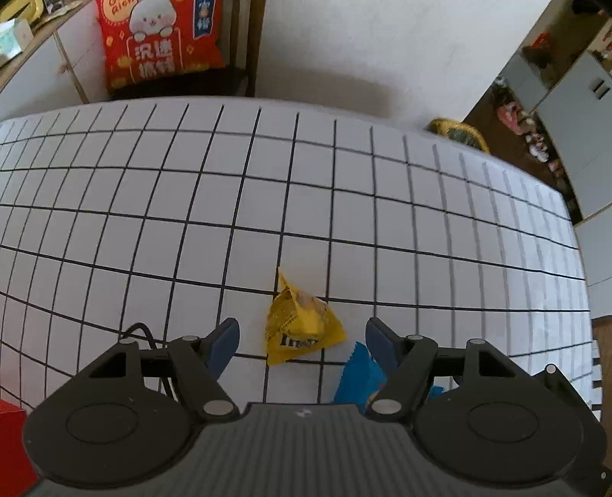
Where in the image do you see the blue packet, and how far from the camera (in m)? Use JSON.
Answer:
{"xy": [360, 382], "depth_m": 0.165}

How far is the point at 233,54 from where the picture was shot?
0.68 meters

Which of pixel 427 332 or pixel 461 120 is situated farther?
pixel 461 120

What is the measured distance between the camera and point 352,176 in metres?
0.25

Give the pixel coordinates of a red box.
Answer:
(12, 440)

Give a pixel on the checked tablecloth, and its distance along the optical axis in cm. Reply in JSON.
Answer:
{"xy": [268, 191], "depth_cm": 23.0}

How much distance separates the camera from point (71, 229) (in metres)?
0.19

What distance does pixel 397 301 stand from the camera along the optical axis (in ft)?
0.71

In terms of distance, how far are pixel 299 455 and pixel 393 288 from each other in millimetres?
188

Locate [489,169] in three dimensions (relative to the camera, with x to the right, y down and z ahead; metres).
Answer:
(0.228, -0.104, 0.285)

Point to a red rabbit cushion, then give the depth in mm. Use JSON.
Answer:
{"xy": [161, 38], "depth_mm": 503}

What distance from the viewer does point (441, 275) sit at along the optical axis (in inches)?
9.02

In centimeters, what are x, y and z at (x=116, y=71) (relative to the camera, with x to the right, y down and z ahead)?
(-51.5, -50.8, 54.4)

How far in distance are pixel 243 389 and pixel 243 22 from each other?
2.727 ft

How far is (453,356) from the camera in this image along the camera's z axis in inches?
3.14

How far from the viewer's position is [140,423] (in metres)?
0.05

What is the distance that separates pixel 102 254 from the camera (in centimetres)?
19.2

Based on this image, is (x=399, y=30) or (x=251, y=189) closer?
(x=251, y=189)

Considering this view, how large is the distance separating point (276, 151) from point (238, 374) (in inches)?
7.33

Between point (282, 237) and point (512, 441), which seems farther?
point (282, 237)

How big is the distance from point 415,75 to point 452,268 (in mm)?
865
